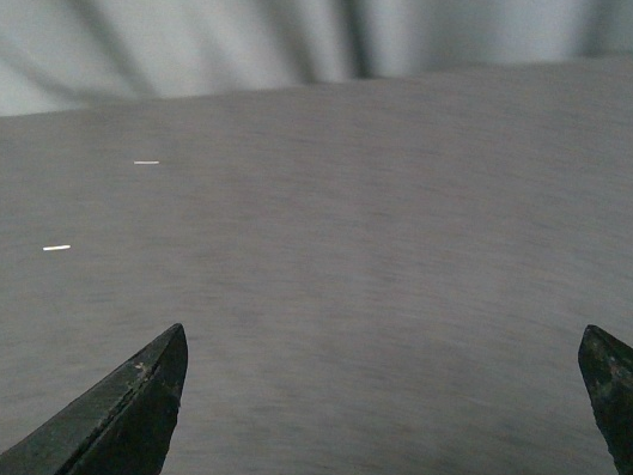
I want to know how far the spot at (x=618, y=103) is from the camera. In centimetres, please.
37.5 cm.
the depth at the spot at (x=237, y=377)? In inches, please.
12.3 in.
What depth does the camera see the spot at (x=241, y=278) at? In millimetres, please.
361 mm.
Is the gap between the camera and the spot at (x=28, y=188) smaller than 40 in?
Yes.
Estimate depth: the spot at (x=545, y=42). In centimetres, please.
40.0 cm.
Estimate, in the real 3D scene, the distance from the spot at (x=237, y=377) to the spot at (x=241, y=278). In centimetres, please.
7.7 cm.
